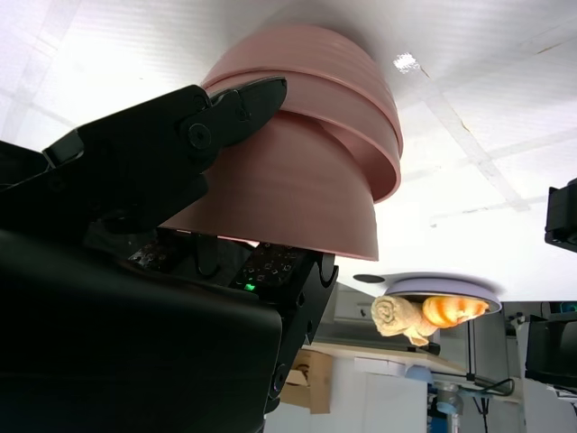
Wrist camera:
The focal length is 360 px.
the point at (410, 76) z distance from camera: 22.2 centimeters
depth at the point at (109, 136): 7.5 centimeters
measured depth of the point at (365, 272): 62.7 centimeters
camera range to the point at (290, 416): 212.6 centimeters
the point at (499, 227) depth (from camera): 39.3 centimeters
